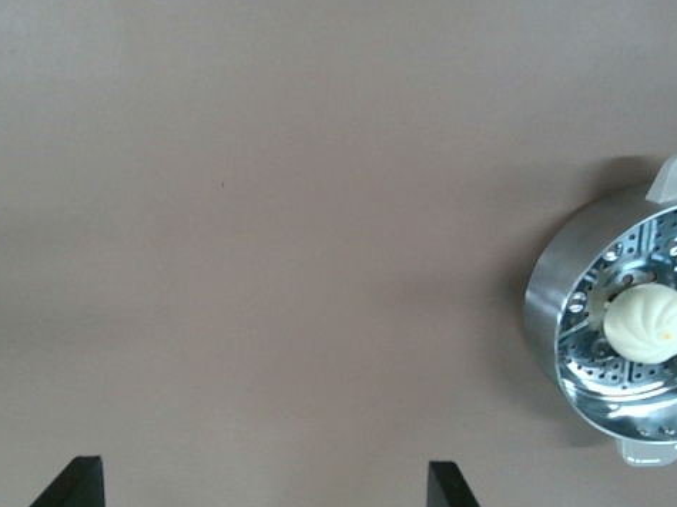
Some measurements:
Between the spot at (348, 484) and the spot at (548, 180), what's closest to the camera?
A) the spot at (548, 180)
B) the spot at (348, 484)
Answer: A
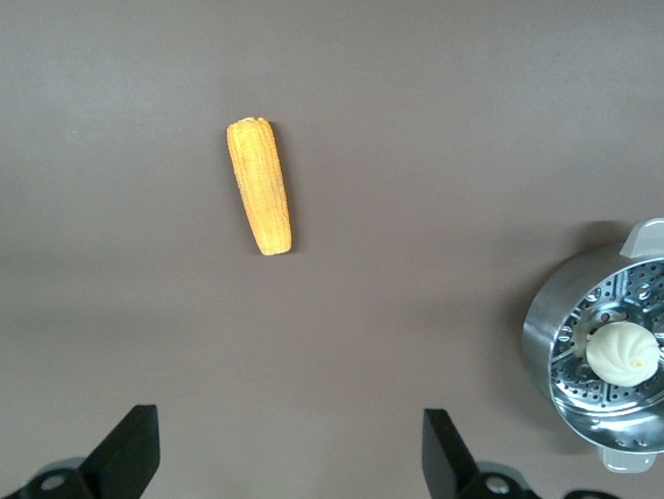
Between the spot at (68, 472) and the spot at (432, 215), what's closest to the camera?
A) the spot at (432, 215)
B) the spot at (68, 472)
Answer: B
